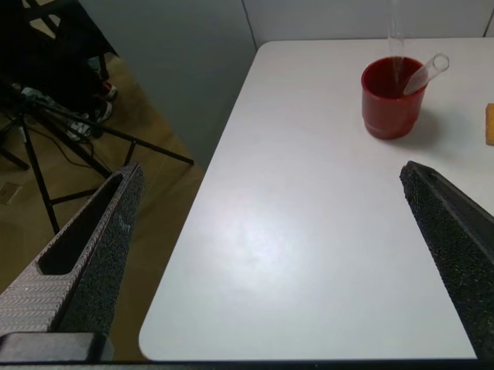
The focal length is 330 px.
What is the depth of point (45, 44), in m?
1.516
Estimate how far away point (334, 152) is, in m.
0.504
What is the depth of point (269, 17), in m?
0.632
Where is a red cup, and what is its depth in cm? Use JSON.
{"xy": [389, 108], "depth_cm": 42.0}
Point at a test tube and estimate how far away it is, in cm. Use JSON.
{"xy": [417, 80], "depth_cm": 42.4}
